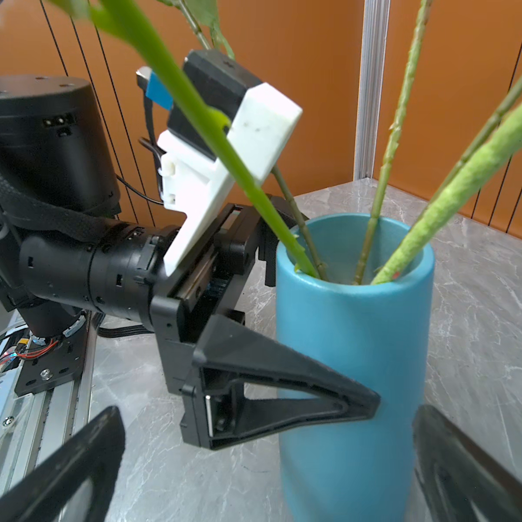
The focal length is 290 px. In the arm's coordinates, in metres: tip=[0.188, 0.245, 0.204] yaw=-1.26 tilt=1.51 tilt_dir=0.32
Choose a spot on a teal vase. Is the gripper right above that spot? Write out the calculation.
Teal vase: pixel (357, 470)
Where the gripper would land: below the picture
Gap right in the picture ≈ 0.042 m
Gap up in the picture ≈ 0.020 m
Picture right, in the arm's axes = (cos(yaw), sin(yaw)) = (cos(-1.26), sin(-1.26)) = (0.306, -0.952)
Picture up, in the arm's axes = (-sin(yaw), cos(yaw)) = (0.952, 0.306)
Move = gap right × picture right + gap up × picture up = 0.042 × (0.306, -0.952) + 0.020 × (0.952, 0.306) = (0.032, -0.034) m
Target = tip + move = (0.188, 0.245) + (0.032, -0.034) = (0.220, 0.211) m
Length of the move = √(0.032² + (-0.034)²) = 0.047 m
Lined up (within 0.02 m)? 0.047 ≥ 0.02, so no
